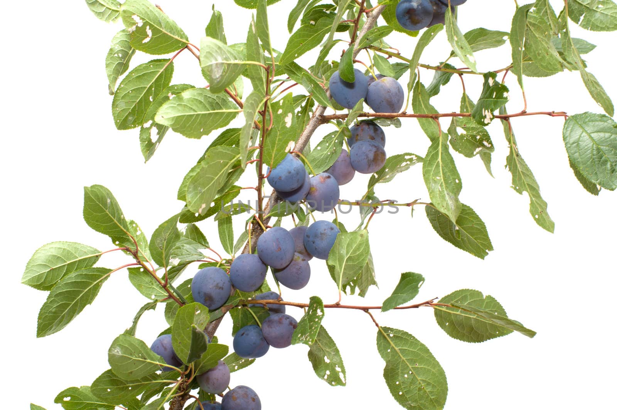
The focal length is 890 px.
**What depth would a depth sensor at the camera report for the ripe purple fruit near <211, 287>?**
Its depth is about 58.3 cm.

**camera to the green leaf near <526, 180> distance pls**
That's 59.9 cm.

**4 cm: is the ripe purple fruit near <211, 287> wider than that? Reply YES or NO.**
NO

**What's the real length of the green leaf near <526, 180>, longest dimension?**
Somewhere around 8.7 cm.

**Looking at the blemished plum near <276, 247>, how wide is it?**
It measures about 2.7 cm.

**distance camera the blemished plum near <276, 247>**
About 58.1 cm from the camera.

